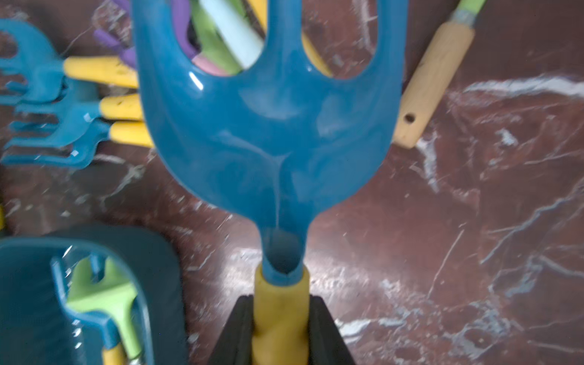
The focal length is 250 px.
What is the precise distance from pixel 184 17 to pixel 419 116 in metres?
0.188

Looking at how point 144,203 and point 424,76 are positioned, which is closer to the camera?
point 424,76

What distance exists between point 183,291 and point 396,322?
203 mm

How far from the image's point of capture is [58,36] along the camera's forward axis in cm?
22.7

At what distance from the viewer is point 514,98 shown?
0.188m

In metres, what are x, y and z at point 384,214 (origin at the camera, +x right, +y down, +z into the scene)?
(0.076, 0.024, 0.217)

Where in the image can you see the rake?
(271, 131)

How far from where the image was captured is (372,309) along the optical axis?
234 mm

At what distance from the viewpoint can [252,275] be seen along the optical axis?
24.5 cm

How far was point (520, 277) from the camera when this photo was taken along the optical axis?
0.212 metres

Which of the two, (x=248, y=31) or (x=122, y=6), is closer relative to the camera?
(x=248, y=31)

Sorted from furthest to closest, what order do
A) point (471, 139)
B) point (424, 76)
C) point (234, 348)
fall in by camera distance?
1. point (471, 139)
2. point (424, 76)
3. point (234, 348)

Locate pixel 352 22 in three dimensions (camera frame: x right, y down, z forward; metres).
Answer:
(0.046, -0.115, 0.190)

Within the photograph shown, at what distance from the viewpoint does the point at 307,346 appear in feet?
0.266

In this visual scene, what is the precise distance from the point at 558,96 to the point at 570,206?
0.075m

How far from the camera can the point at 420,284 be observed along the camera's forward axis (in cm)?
22.4

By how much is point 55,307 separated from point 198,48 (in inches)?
11.60

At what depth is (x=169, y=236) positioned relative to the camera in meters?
0.250
